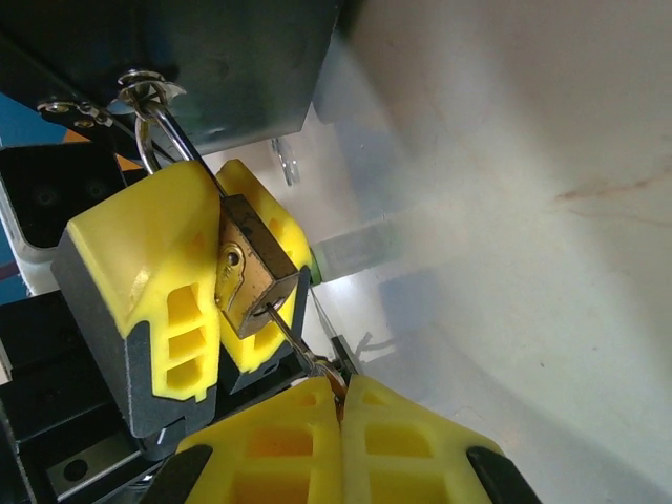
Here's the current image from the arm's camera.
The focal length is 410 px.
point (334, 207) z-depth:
25.3 cm
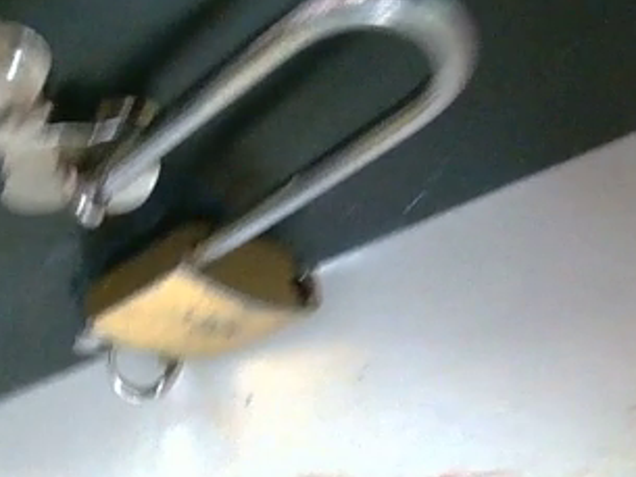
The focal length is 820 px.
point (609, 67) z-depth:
11.3 cm
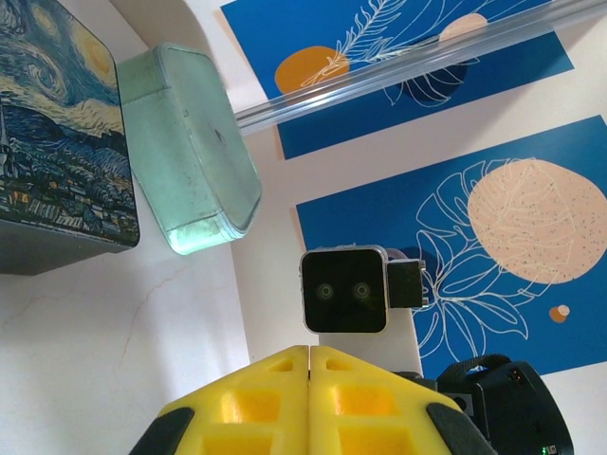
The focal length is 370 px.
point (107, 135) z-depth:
27.2 cm
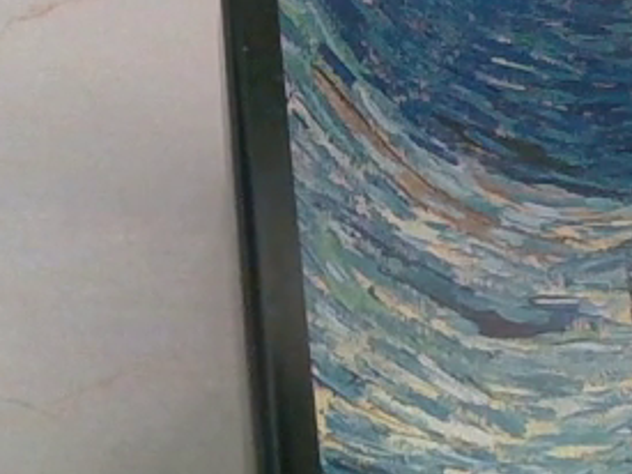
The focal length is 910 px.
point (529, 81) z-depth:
9.9 cm
